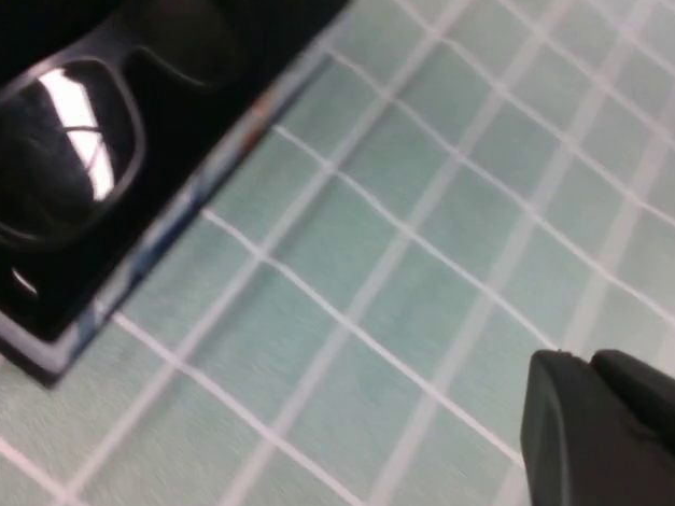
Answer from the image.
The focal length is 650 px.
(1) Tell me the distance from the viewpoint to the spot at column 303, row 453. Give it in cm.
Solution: approx. 19.9 centimeters
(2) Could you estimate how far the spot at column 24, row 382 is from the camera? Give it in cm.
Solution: approx. 18.3 centimeters
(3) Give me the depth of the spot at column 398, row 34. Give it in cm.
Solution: approx. 27.9 centimeters
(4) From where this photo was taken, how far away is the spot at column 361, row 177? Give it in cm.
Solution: approx. 24.6 centimeters
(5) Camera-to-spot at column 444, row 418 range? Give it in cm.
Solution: approx. 21.8 centimeters
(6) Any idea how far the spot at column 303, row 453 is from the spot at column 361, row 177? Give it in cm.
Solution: approx. 10.4 centimeters
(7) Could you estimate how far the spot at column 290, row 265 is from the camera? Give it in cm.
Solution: approx. 22.2 centimeters
